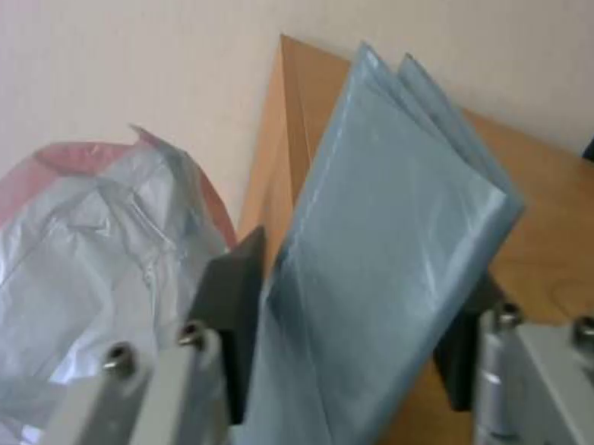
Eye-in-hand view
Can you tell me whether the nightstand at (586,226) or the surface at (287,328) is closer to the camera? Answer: The surface at (287,328) is closer.
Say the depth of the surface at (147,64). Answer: The surface at (147,64) sits about 375 millimetres away.
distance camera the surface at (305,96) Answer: 306 millimetres or so.
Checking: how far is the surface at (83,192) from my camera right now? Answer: Around 169 millimetres.
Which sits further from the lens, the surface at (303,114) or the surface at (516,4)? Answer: The surface at (516,4), it's more distant.
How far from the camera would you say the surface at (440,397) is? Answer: Estimated at 146 millimetres.
